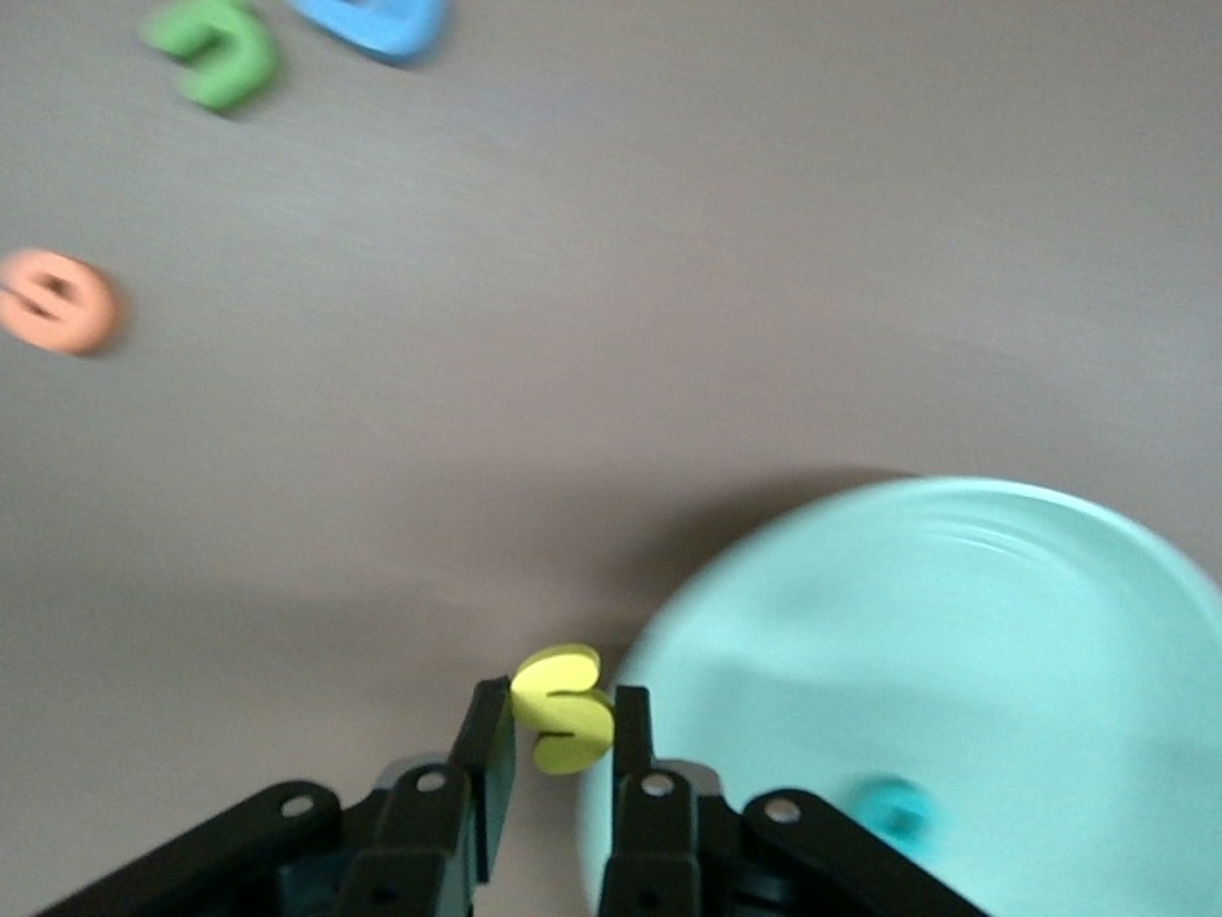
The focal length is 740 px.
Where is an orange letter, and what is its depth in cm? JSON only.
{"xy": [60, 302], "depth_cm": 19.6}
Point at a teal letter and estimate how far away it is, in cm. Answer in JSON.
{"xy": [892, 812], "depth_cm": 22.9}
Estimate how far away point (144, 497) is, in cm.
21.2
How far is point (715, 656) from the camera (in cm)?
21.4
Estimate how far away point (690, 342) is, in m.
0.21
